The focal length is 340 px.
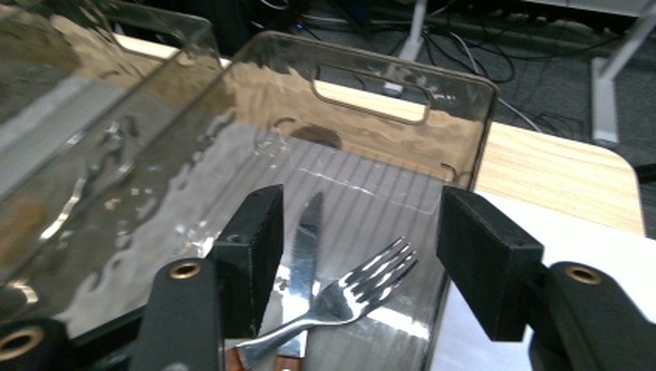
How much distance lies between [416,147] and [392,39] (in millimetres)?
1419

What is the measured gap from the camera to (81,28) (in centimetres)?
29.0

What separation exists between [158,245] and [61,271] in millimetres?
55

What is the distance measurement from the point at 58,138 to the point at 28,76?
0.053 meters

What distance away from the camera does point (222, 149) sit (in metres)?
0.223

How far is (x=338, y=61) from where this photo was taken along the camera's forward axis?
0.219m

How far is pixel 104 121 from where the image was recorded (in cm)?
18.0

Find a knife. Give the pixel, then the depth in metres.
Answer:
(305,248), 0.209 metres

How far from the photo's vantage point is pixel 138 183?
168 mm

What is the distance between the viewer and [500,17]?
1.604 metres

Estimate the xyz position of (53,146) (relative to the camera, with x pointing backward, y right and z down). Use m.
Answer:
(-0.273, -0.224, -0.032)

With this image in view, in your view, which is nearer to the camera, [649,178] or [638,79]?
[649,178]

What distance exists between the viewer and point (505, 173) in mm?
255

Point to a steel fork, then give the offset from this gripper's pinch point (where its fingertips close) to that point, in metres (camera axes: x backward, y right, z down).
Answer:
(351, 291), offset (-0.081, 0.005, 0.054)

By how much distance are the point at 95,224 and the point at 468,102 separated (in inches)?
8.21

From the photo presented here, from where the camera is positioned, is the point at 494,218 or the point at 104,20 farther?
the point at 104,20

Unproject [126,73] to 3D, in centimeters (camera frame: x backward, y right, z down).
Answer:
(-31.3, -18.9, -10.5)

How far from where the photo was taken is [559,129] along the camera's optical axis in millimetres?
1186

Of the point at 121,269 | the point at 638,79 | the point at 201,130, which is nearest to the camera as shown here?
the point at 121,269
